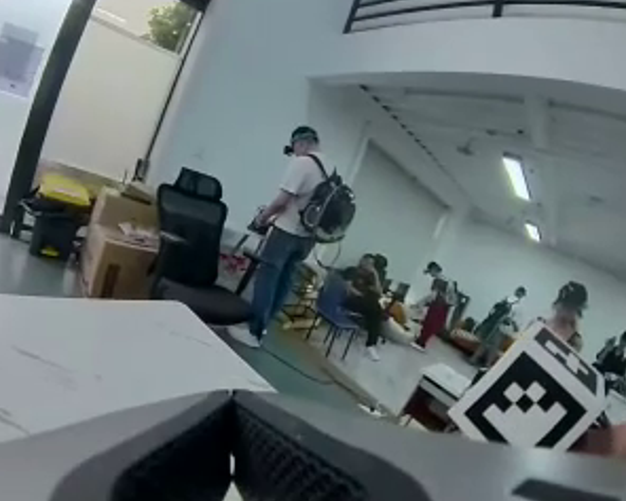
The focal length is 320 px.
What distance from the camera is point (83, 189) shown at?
2132 millimetres

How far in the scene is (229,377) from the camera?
522 mm

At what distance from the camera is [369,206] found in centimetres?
449.8

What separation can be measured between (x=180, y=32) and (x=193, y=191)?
5.428ft

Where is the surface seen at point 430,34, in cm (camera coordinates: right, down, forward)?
(99.1, -164.2, 222.8)

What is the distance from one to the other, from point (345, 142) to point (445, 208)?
9.377 ft

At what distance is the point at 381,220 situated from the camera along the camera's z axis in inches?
189.86

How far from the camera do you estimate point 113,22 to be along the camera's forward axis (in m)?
1.89

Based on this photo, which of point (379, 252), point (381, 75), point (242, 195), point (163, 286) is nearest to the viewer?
point (163, 286)

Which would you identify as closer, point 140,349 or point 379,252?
point 140,349

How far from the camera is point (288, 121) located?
3.06m

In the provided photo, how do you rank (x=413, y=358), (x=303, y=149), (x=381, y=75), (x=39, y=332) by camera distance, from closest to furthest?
(x=39, y=332) → (x=303, y=149) → (x=381, y=75) → (x=413, y=358)

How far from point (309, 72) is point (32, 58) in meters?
2.54

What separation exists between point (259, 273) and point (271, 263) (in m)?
0.13

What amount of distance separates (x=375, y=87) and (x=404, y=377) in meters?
3.30

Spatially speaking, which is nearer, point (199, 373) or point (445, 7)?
point (199, 373)

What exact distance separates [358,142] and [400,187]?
1.29 metres

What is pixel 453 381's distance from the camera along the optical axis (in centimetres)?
200.2

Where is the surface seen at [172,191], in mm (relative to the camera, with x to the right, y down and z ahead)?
(-853, -368, 1801)

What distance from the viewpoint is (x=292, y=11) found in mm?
2645

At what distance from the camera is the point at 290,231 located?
2.26 metres

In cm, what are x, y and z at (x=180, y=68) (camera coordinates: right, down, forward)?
(-109.6, -162.3, 238.6)
